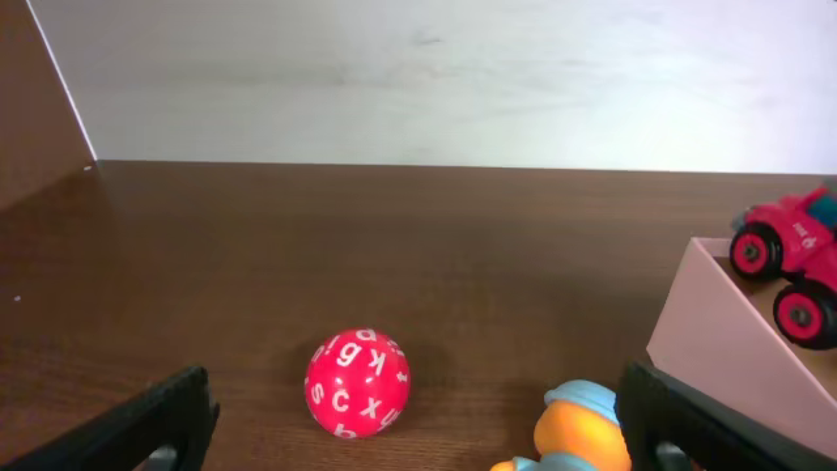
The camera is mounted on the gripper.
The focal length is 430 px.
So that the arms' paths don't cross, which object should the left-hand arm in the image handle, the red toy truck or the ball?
the ball

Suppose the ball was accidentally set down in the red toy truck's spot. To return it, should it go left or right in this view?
left

